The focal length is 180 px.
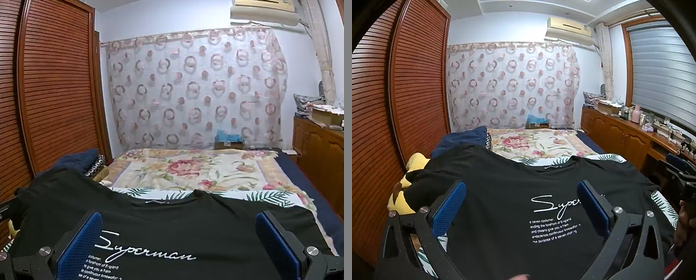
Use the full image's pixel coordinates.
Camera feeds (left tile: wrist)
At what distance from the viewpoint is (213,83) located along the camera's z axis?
6.708 ft

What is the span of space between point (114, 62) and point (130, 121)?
2.811 ft

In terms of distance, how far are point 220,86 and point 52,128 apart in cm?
179.0

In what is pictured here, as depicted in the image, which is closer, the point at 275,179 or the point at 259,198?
the point at 259,198

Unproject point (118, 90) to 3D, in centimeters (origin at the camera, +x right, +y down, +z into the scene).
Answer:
(-71.1, -67.4, 227.7)

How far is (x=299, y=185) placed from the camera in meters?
0.843

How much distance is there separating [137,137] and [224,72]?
1368 mm

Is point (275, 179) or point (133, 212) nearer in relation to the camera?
point (133, 212)

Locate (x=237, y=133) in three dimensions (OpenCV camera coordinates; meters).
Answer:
(0.794, -0.084, 2.100)

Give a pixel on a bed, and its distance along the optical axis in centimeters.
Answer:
(292, 163), 115.3 centimeters

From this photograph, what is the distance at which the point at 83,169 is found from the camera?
440 mm

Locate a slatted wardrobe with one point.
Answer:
[4, 92]

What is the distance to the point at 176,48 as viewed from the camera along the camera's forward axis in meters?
2.020

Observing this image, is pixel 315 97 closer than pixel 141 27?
Yes

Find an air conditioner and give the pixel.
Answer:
(263, 4)

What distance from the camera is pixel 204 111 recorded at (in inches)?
84.30

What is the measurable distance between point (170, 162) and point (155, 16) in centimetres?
189.2

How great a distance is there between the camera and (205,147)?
2.230 m

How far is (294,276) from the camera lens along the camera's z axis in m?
0.047

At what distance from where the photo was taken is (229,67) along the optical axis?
1955 mm
